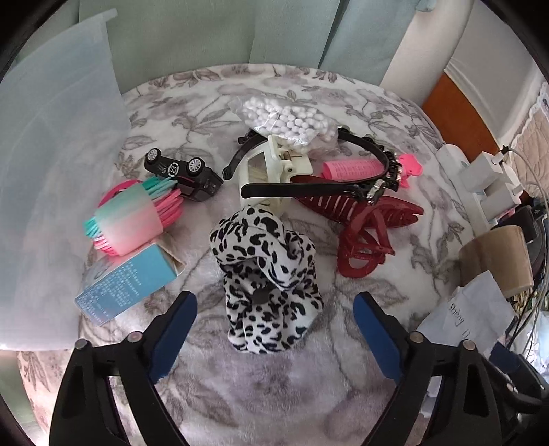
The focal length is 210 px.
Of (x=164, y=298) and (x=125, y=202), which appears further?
(x=164, y=298)

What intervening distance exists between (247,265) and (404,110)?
14.08 inches

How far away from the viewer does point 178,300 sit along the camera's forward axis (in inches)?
3.68

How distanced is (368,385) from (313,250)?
109 mm

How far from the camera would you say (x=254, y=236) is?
97 millimetres

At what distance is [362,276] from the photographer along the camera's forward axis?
0.139m

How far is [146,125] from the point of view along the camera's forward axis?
0.195 metres

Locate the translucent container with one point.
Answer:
(51, 191)

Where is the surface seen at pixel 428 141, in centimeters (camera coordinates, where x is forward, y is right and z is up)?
(23.1, 23.5, 14.3)

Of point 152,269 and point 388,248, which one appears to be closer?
point 152,269

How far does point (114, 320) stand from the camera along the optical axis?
0.381ft

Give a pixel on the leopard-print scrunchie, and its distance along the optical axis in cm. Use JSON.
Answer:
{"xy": [268, 274], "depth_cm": 10.2}

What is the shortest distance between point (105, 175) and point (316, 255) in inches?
8.71

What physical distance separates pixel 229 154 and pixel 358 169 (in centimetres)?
11.3

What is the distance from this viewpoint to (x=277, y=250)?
95mm

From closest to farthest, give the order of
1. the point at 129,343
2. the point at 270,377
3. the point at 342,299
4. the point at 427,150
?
the point at 129,343
the point at 270,377
the point at 342,299
the point at 427,150

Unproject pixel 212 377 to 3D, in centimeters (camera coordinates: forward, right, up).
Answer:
(10.9, -3.9, -9.0)

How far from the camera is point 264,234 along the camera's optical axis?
96 millimetres

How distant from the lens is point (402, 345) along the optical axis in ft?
0.206
